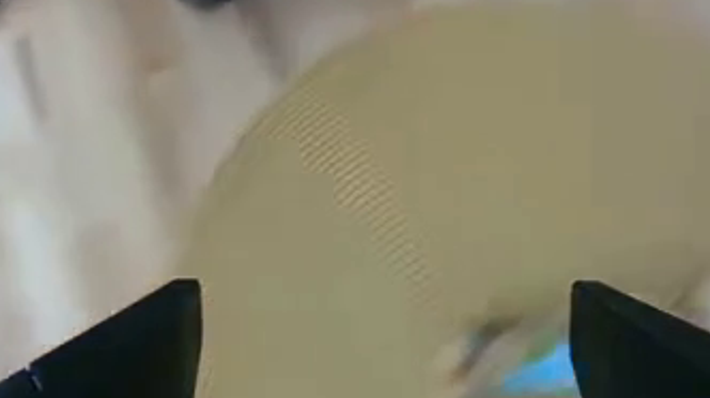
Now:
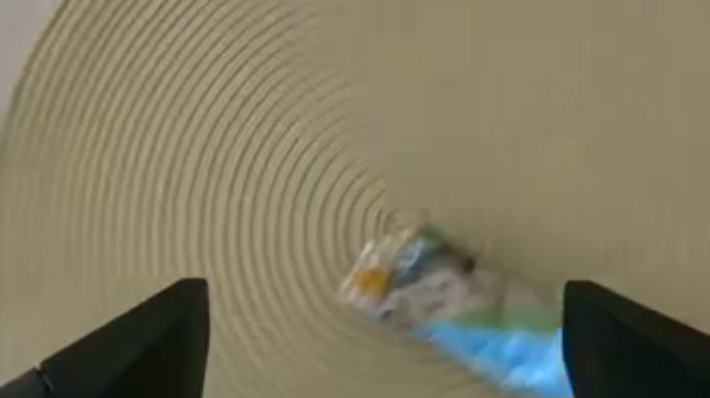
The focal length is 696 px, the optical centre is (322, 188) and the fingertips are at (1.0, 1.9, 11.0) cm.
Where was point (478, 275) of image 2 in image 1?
[519, 329]
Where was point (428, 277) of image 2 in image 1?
[488, 348]
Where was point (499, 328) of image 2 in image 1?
[535, 359]
